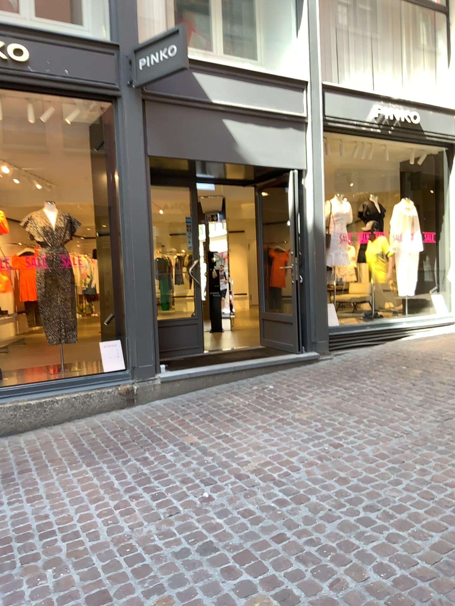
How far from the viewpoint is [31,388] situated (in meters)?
4.86

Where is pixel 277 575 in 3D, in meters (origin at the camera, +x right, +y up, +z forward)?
(0.21, -1.17, 2.17)

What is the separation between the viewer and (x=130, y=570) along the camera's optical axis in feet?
7.60

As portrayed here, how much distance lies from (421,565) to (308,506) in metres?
0.69

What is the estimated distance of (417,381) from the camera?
15.6ft

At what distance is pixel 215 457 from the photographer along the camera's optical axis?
3.53 metres

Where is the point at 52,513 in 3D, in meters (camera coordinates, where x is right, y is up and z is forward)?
(-1.02, -1.23, 2.94)

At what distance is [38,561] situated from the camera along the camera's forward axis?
98.2 inches

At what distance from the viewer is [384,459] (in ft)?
10.5

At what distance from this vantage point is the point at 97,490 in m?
3.19

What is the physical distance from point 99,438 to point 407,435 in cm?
237

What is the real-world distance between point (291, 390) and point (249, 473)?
1.83 m

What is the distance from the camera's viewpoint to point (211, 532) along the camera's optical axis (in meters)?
2.56

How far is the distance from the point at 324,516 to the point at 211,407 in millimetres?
2210

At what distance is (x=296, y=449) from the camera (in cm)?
350

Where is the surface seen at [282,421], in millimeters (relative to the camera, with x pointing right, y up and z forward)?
(434, -974, 4113)
